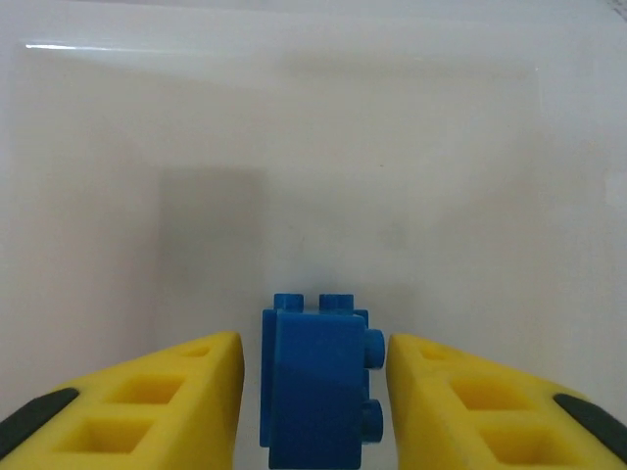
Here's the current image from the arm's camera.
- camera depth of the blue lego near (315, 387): 8.2 centimeters
